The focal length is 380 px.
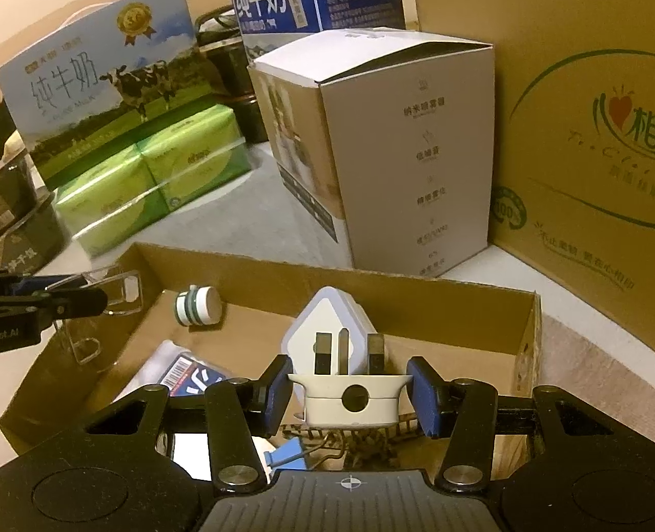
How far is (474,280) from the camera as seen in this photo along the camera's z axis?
0.997 feet

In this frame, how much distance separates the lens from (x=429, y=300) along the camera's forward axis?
0.764ft

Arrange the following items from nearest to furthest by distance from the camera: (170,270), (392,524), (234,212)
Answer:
(392,524) → (170,270) → (234,212)

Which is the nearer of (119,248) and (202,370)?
(202,370)

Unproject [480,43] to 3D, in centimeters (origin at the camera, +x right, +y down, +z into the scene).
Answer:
(9.8, -14.7, 20.6)

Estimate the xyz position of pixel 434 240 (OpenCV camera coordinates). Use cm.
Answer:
(8.1, -2.0, 28.3)

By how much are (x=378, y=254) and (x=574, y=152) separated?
0.153m

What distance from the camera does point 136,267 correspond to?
0.331 m

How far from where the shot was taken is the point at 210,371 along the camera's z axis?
0.802 feet

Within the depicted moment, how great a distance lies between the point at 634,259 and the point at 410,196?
164mm

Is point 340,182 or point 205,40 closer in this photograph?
point 340,182

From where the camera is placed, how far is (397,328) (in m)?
0.264

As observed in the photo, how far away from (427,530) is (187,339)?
300 millimetres

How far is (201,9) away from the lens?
4.268 ft

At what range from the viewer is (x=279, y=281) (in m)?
0.278

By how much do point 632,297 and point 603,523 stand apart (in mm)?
247

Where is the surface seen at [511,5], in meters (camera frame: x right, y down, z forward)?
(0.113, -0.167, 0.181)

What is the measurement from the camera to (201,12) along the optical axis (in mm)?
1305

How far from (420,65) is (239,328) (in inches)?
9.33

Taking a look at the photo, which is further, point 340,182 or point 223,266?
point 223,266

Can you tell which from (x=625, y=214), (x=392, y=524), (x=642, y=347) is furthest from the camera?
(x=642, y=347)

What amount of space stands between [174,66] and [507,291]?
47.8 cm

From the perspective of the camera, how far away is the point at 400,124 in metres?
0.213
